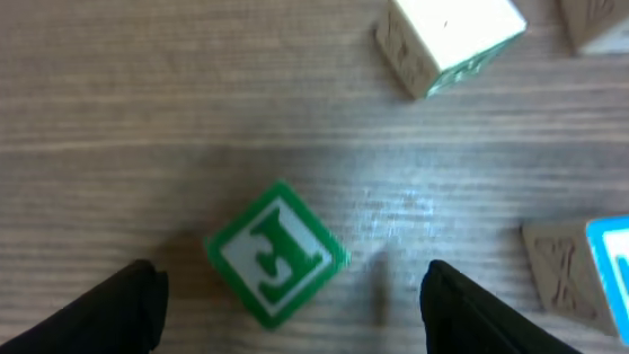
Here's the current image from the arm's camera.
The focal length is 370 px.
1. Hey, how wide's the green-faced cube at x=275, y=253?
3.0 cm
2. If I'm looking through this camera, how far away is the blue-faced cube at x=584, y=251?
9.6 cm
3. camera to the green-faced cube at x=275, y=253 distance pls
10.1 cm
